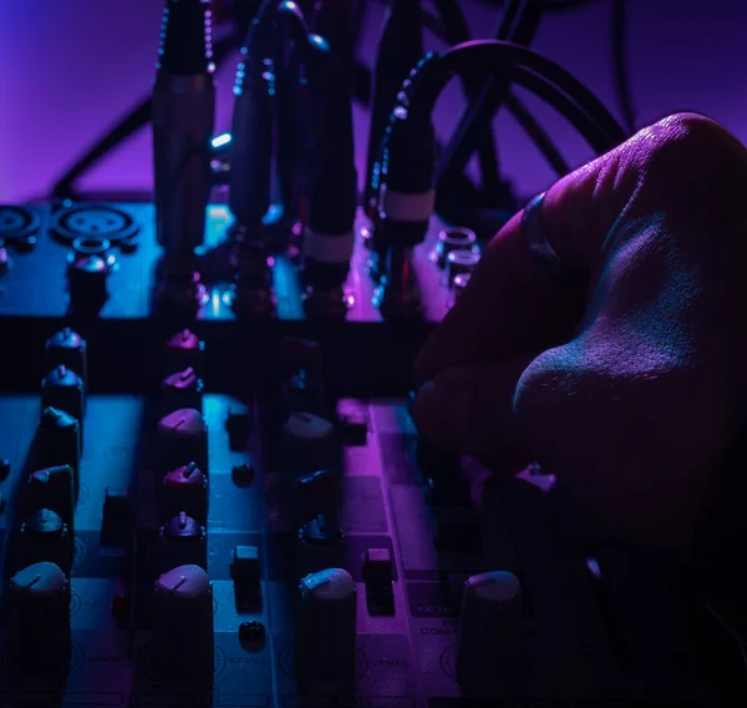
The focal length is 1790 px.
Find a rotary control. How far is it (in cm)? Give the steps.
Pixel: (489, 632)
Opposite edges: (486, 694), (494, 571)
Span in the image = sqrt((494 - 486)^2 + (694 - 571)^2) = 123 px
Physical span ≈ 2.0 cm
Depth = focal length * physical span / span in the image = 1790 * 2.0 / 123 = 29.1 cm
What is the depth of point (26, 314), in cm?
36.1
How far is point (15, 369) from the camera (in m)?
0.362
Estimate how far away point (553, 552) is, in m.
0.321
